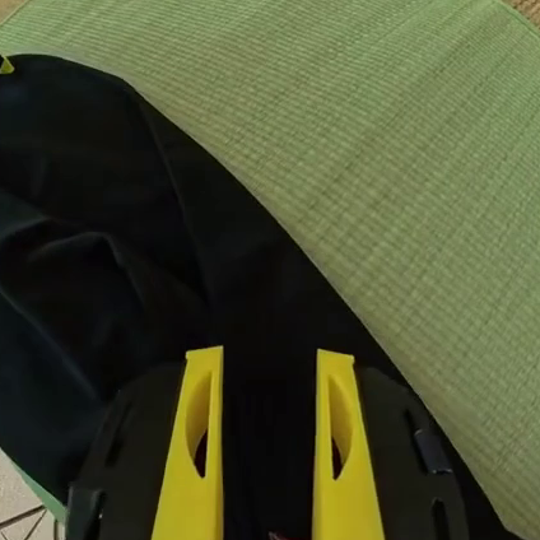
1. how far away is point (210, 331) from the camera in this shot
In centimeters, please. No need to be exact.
about 19 centimeters
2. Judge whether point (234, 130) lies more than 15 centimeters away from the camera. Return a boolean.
true
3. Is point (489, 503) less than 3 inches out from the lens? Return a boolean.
false
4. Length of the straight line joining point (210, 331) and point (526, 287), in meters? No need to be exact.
about 0.20 meters
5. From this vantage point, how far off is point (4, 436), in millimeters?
about 177 millimeters
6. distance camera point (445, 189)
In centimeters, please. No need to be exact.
about 22 centimeters
